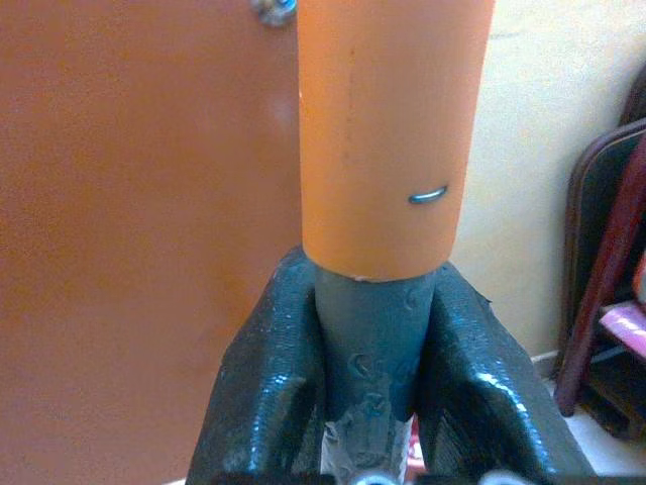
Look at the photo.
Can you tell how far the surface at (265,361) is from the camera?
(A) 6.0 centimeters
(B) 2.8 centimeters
A
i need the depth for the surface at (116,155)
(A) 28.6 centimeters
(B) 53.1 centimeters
B
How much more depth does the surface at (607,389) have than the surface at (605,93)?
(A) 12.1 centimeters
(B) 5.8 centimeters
A
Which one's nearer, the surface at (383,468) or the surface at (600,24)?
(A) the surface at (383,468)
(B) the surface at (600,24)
A
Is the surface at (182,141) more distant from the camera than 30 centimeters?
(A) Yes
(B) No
A
